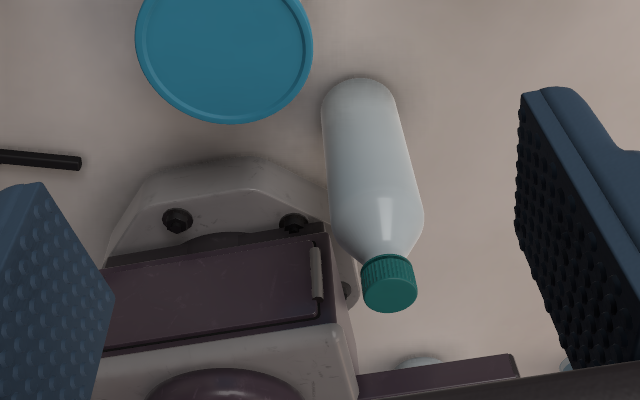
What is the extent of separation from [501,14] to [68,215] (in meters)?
0.415

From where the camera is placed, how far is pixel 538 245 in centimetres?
12.0

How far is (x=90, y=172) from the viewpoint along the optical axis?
0.534m

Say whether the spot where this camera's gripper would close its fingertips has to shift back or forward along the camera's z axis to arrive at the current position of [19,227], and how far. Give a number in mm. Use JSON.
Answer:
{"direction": "back", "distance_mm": 19}

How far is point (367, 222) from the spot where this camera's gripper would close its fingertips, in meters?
0.246

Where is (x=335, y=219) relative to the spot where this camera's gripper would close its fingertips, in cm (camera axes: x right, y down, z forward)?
(1.6, 1.1, 26.0)

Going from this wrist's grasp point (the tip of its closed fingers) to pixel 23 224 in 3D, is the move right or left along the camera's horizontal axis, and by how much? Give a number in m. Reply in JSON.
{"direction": "left", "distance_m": 0.049}

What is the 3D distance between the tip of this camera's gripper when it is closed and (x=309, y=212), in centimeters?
38.8

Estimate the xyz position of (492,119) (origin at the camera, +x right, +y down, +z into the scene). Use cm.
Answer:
(14.7, -6.8, 51.8)

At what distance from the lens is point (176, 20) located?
1.247ft

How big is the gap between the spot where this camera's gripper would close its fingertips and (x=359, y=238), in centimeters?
24.8

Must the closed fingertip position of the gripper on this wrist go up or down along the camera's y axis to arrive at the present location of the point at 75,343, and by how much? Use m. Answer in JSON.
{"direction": "down", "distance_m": 0.028}

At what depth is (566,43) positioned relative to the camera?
18.68 inches

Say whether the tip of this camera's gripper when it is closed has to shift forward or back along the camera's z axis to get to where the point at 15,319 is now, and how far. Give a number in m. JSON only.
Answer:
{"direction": "back", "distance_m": 0.025}

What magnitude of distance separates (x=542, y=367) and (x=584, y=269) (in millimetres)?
750

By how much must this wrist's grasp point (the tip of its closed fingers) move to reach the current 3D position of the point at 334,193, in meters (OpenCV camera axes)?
(0.015, -0.006, 0.271)

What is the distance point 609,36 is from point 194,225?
36.6 cm

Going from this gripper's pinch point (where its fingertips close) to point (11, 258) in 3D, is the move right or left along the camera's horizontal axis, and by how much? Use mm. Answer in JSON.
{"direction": "left", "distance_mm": 49}

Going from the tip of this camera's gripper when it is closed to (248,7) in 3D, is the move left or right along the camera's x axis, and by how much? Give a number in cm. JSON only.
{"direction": "left", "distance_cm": 3.8}

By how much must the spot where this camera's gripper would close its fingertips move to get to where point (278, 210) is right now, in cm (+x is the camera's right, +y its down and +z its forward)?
(-2.9, 0.7, 38.2)
